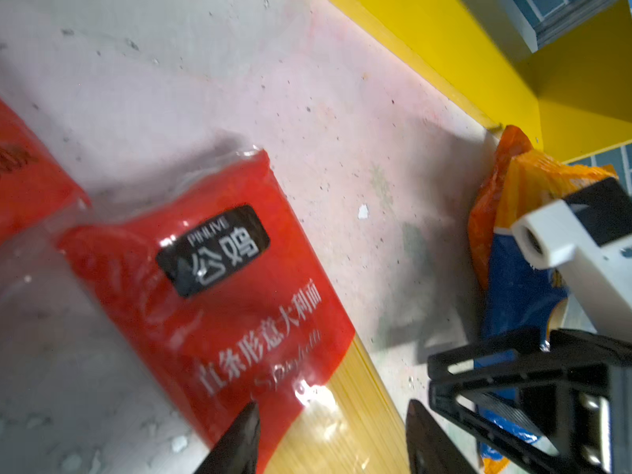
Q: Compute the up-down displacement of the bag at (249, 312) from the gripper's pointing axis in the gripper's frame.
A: 2.1 centimeters up
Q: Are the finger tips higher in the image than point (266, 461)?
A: yes
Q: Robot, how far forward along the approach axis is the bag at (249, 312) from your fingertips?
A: 2.6 centimeters
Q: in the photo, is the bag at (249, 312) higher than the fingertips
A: yes
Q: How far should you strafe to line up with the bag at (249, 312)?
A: 3.2 centimeters to the left
